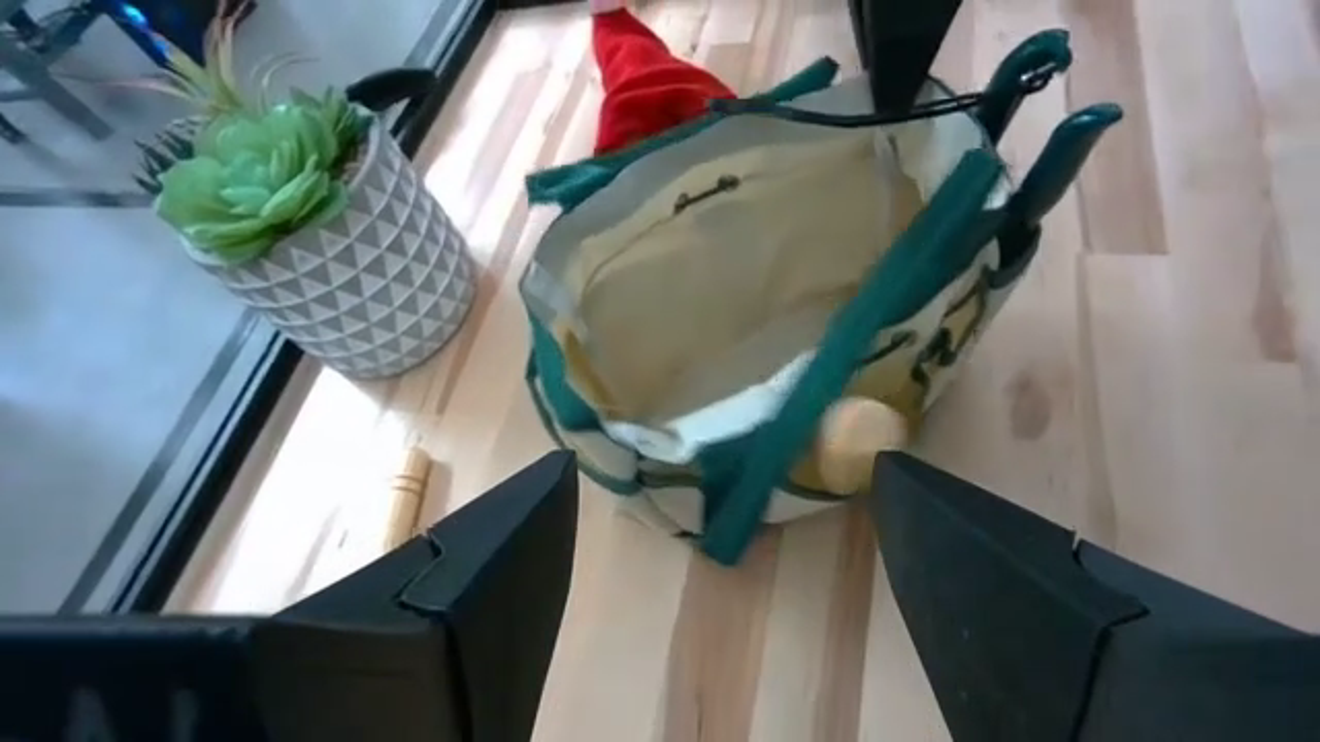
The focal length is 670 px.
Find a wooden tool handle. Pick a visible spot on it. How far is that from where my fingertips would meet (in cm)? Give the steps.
Where the fingertips would meet: at (726, 493), depth ≈ 11.0 cm
Wooden tool handle: at (859, 435), depth ≈ 21.0 cm
Forward = object depth - fingertip depth = 21.0 - 11.0 = 10.0 cm
Right of the fingertips ≈ 5.1 cm
Down from the fingertips ≈ 0.0 cm
Straight-line distance = sqrt(forward^2 + right^2 + down^2) = sqrt(10.0^2 + 5.1^2 + 0.0^2) = 11.2 cm
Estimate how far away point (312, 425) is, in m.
0.449
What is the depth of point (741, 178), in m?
0.273
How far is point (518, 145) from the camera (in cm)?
55.3
